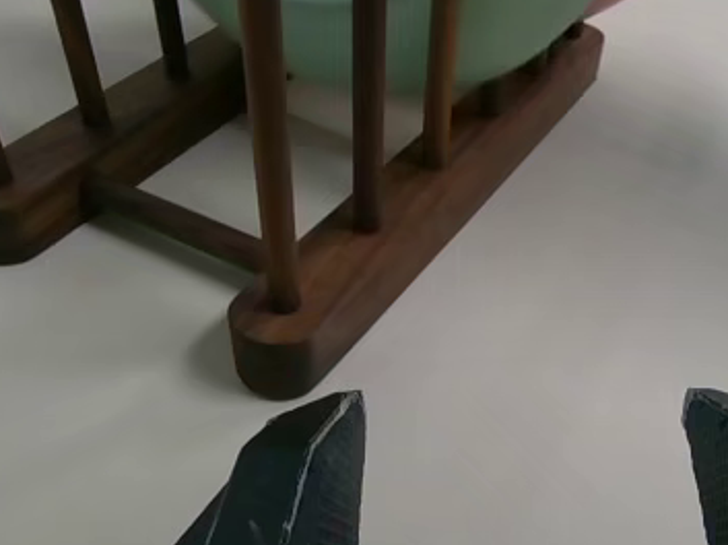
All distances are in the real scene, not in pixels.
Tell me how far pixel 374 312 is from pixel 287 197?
0.163ft

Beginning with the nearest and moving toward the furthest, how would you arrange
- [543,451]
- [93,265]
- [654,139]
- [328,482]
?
[328,482], [543,451], [93,265], [654,139]

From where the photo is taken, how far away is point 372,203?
0.212 m

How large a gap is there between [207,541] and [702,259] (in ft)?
0.679

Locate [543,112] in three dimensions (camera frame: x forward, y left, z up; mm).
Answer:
(287, -64, 56)

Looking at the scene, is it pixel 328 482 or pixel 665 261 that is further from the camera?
pixel 665 261

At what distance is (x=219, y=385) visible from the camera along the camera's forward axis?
0.644 ft

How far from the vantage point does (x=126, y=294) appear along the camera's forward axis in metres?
0.220

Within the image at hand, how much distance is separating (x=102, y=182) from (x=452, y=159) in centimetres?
10.0

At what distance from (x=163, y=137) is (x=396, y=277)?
0.308ft

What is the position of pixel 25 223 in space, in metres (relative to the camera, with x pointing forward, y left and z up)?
(0.227, 0.089, 0.012)

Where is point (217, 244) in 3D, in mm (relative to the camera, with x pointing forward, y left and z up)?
(222, 38, 7)

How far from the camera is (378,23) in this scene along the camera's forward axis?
18.4 centimetres

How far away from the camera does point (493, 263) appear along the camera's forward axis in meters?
0.236

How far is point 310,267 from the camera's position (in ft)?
0.673

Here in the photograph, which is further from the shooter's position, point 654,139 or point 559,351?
point 654,139

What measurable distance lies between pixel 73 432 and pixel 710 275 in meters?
0.177

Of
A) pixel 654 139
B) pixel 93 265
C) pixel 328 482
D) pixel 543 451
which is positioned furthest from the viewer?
pixel 654 139

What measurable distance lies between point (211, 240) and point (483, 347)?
0.255ft

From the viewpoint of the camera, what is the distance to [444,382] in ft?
0.652

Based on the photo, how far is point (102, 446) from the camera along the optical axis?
0.593ft

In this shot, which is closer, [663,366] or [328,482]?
[328,482]

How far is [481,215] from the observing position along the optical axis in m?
0.254
